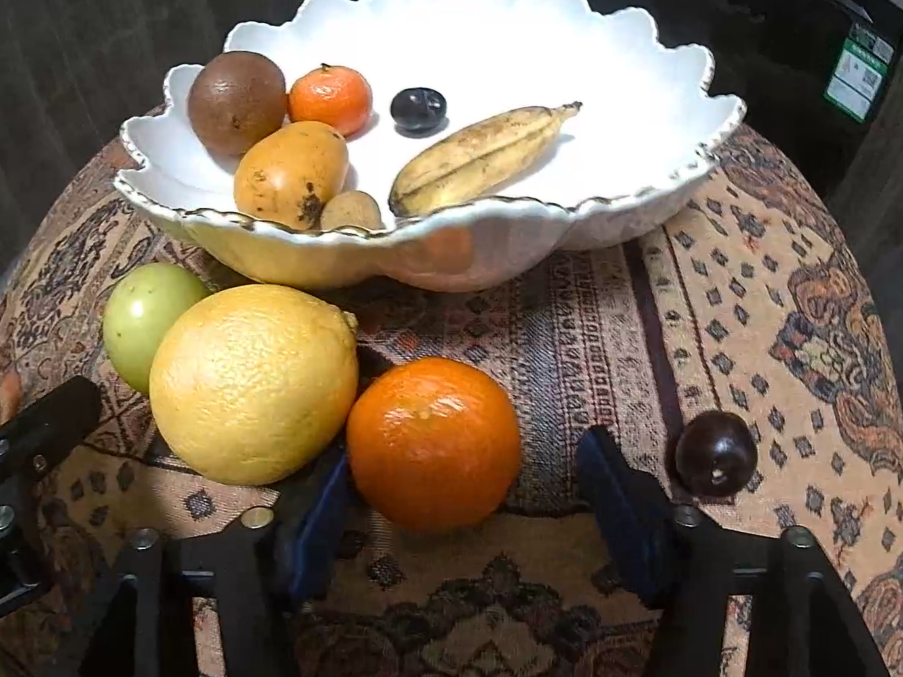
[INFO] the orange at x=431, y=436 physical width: 0.041 m
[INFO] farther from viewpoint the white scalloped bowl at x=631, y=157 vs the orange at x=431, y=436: the white scalloped bowl
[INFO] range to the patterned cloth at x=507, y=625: 0.092 m
